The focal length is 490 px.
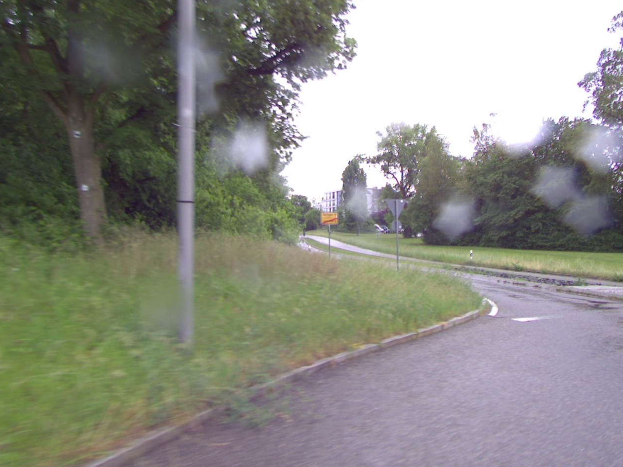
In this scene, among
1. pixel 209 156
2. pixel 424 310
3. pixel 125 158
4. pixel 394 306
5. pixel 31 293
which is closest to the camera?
pixel 31 293

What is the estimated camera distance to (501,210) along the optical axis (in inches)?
2188

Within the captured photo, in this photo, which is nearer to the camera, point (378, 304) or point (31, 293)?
point (31, 293)

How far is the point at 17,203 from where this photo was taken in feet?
42.1

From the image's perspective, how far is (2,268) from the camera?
6646mm

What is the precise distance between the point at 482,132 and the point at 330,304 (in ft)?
191

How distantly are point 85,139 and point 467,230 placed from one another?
6263 centimetres

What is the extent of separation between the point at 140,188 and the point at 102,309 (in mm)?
16436

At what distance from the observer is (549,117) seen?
190 ft

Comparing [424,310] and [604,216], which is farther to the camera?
[604,216]

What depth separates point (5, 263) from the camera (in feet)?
23.0

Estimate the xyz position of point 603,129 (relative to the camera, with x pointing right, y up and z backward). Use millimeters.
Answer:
(24719, 8494, -41477)

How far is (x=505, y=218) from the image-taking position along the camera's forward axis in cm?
5426

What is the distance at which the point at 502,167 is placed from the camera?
5612 centimetres

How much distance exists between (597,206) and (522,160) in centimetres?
903

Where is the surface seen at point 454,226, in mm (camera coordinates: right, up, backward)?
(19431, 878, -66618)

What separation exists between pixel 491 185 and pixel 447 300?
4887 centimetres

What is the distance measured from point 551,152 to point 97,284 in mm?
58190

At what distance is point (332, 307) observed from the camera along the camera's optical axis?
712cm

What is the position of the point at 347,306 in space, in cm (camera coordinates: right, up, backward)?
(53, -105, -730)

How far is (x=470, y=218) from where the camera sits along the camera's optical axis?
6304 centimetres

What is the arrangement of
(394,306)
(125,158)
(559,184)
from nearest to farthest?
(394,306)
(125,158)
(559,184)
